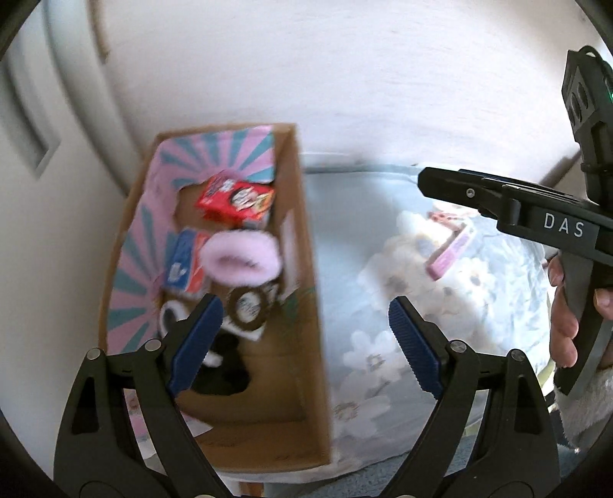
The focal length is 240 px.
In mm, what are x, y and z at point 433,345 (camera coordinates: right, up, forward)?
(46, -35, 71)

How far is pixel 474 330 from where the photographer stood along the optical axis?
260 millimetres

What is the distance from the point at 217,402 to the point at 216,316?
17.6cm

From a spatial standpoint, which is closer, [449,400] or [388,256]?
[449,400]

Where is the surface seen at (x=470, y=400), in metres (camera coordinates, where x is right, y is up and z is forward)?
(0.047, -0.044, 0.044)

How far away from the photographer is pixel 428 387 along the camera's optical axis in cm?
6.5

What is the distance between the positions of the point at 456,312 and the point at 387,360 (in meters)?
0.127

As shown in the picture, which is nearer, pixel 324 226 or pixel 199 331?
pixel 199 331

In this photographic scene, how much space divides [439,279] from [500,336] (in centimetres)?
15.2

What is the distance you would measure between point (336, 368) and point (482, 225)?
361 mm

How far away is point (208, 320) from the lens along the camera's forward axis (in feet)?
0.292

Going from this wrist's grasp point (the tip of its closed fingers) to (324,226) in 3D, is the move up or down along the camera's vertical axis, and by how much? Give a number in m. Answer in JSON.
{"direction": "up", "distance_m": 0.062}

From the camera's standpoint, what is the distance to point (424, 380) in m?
0.069

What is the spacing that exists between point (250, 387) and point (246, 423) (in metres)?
0.042

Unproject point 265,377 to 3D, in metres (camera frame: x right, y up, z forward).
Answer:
(-0.042, -0.137, 0.220)

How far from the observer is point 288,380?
22.0 centimetres

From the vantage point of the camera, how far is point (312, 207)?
0.328 m

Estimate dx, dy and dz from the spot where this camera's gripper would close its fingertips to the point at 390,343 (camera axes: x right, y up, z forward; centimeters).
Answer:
(10.1, -8.0, 12.2)

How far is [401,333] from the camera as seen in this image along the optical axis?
0.094 m

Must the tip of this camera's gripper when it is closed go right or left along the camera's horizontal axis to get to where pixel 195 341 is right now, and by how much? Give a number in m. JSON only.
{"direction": "left", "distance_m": 0.041}

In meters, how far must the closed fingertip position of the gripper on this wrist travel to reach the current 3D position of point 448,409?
0.095

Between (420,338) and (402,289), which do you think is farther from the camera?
(402,289)

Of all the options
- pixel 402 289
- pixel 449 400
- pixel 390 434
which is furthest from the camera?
pixel 402 289

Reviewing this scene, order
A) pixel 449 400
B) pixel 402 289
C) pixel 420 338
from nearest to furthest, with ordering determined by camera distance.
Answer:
pixel 449 400
pixel 420 338
pixel 402 289

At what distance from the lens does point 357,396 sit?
0.722 feet

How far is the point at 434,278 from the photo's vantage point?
29.6 cm

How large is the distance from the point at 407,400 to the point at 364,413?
0.056 metres
